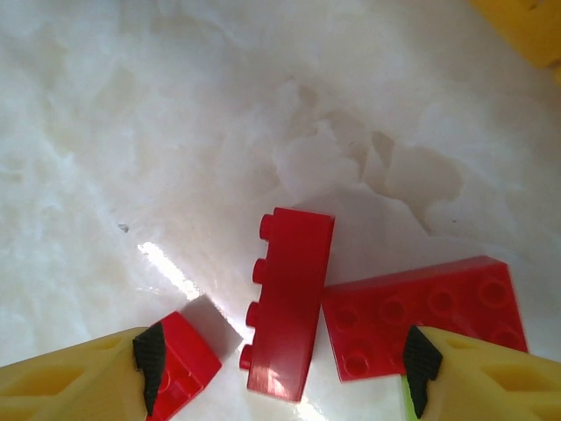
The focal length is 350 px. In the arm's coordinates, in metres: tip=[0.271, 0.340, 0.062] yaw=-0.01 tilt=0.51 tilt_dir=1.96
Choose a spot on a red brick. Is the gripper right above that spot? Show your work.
Red brick: at (289, 303)
Where the gripper would land: (296, 321)
Offset right in the picture ~ -0.002 m
Offset up in the picture ~ 0.006 m
Picture right, in the arm's axes = (cos(yaw), sin(yaw)) = (cos(-0.01), sin(-0.01)) = (1.000, -0.010)
Picture up, in the arm's axes = (-sin(yaw), cos(yaw)) = (0.010, 1.000)
Move = offset right * picture right + offset up * picture up = -0.002 * (1.000, -0.010) + 0.006 * (0.010, 1.000) = (-0.002, 0.006) m
Goal = tip + move = (0.271, 0.340) + (-0.002, 0.006) = (0.269, 0.346) m
Length of the move = sqrt((-0.002)**2 + 0.006**2) = 0.006 m
Lined up (within 0.02 m)? 0.006 < 0.02, so yes
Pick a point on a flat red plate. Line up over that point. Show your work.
Flat red plate: at (421, 311)
Where the gripper would land: (296, 321)
Offset right in the picture ~ 0.041 m
Offset up in the picture ~ 0.002 m
Picture right, in the arm's axes = (cos(yaw), sin(yaw)) = (cos(-0.01), sin(-0.01)) = (1.000, -0.010)
Picture up, in the arm's axes = (-sin(yaw), cos(yaw)) = (0.010, 1.000)
Move = offset right * picture right + offset up * picture up = 0.041 * (1.000, -0.010) + 0.002 * (0.010, 1.000) = (0.041, 0.002) m
Goal = tip + move = (0.271, 0.340) + (0.041, 0.002) = (0.312, 0.342) m
Length of the move = sqrt(0.041**2 + 0.002**2) = 0.041 m
Lined up already (within 0.02 m)? 0.041 >= 0.02, so no
